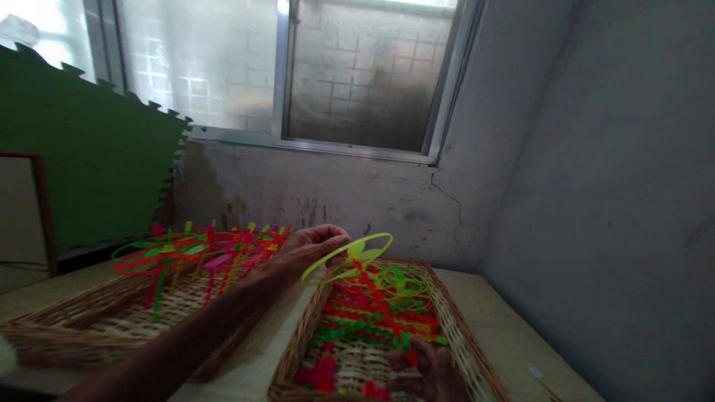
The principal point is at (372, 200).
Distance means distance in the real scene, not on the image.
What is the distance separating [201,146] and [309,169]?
0.407 m

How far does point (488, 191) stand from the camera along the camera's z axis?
664 mm

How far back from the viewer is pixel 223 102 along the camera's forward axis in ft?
2.276

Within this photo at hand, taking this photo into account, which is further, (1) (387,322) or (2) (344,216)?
(2) (344,216)

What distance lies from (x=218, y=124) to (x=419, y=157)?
84.5cm

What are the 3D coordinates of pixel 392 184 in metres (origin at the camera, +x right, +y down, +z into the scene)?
(0.079, -0.082, 0.676)

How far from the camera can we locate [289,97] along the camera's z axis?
2.305ft

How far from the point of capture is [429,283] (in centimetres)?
51.8

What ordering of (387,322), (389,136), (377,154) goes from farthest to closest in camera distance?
(389,136) > (377,154) > (387,322)

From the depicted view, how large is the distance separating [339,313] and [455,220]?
572mm

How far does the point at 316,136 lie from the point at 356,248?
0.750 m

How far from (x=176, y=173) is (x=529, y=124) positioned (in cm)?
132.9

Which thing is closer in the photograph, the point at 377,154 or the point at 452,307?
the point at 452,307

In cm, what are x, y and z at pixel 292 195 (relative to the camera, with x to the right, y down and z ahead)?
(-31.6, -3.0, 69.8)

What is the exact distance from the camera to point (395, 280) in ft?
1.663

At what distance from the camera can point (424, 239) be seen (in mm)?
731

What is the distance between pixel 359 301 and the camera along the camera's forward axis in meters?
0.435

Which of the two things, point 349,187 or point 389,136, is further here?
point 389,136

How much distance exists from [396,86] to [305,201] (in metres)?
0.721

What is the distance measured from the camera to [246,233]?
512 mm

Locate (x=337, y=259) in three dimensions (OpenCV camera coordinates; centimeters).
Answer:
(-4.5, 10.2, 22.9)

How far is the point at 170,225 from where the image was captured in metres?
0.779

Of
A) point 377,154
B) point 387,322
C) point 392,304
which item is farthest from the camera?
point 377,154
